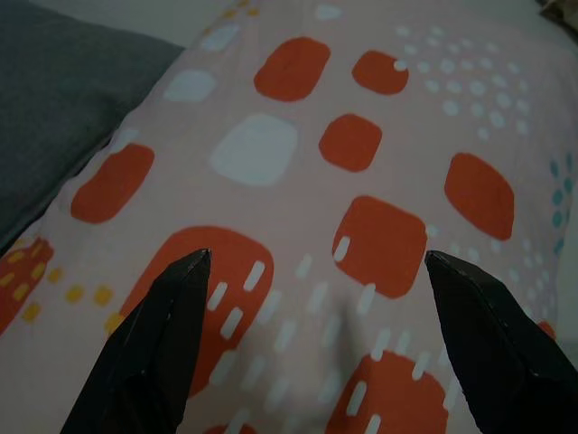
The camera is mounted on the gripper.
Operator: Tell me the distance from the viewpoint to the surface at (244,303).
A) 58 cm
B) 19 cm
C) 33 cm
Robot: B) 19 cm
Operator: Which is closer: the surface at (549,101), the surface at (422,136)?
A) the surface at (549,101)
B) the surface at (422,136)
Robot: B) the surface at (422,136)
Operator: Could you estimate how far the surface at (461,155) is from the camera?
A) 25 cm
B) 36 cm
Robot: A) 25 cm
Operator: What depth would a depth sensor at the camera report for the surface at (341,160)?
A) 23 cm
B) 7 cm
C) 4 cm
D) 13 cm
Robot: A) 23 cm
